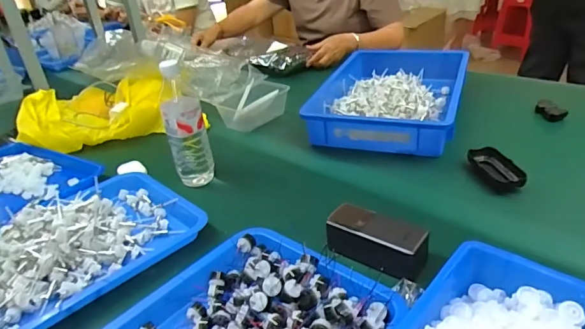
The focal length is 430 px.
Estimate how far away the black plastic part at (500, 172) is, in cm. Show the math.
Edges: (471, 148), (519, 188)
True size: about 10.3 cm
Size in pixels = sqrt((519 - 471)^2 + (188 - 148)^2) = 62 px
Depth = focal length * true size / size in pixels = 430 * 10.3 / 62 = 71.4 cm
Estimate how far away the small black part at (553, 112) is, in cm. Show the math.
Edges: (536, 103), (564, 118)
True size: about 6.4 cm
Size in pixels = sqrt((564 - 536)^2 + (118 - 103)^2) = 32 px
Depth = focal length * true size / size in pixels = 430 * 6.4 / 32 = 86.0 cm
